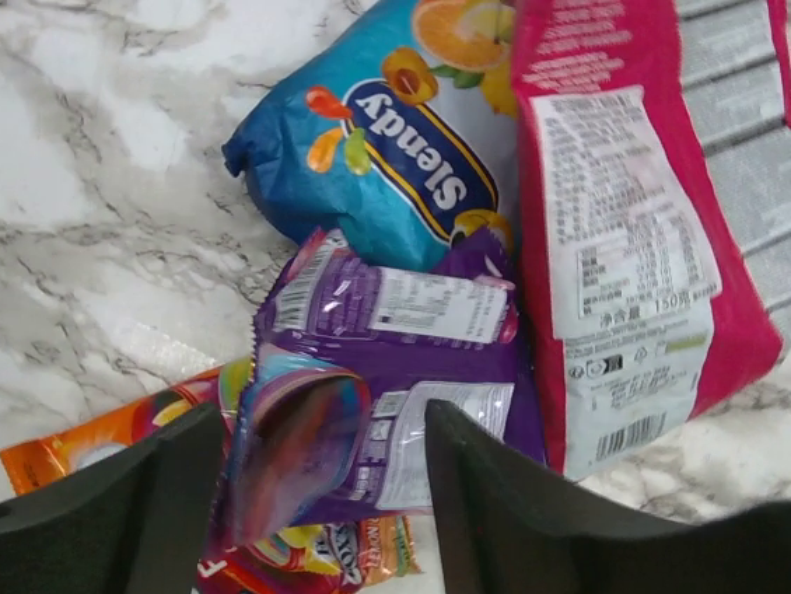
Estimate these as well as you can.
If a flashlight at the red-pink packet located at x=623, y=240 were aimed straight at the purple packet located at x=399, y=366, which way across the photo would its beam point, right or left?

left

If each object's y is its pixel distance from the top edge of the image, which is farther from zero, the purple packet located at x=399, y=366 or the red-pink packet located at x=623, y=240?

the purple packet

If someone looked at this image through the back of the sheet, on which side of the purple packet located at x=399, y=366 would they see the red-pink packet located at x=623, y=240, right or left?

left

